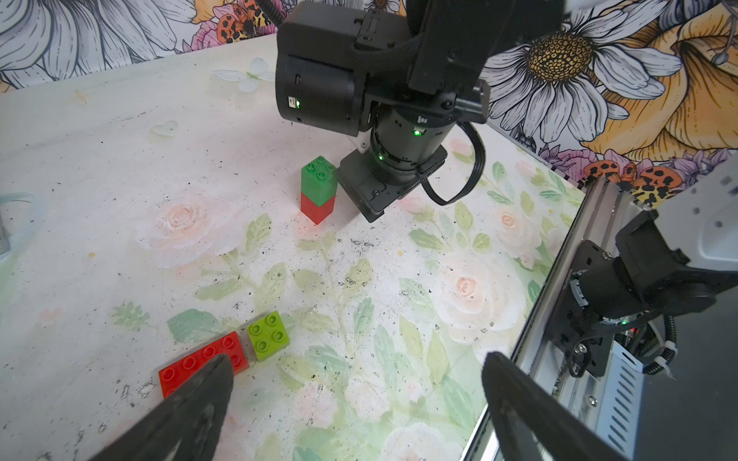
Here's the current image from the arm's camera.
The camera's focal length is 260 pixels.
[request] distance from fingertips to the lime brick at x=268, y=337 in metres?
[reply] 0.179
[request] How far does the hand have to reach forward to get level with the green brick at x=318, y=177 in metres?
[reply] 0.216
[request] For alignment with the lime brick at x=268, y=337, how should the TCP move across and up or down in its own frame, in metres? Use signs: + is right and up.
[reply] -0.087, -0.111
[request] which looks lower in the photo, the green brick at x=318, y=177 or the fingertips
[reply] The fingertips.
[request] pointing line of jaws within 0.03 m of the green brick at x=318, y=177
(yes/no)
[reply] No.
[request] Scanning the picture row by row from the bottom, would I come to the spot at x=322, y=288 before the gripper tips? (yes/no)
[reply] No.
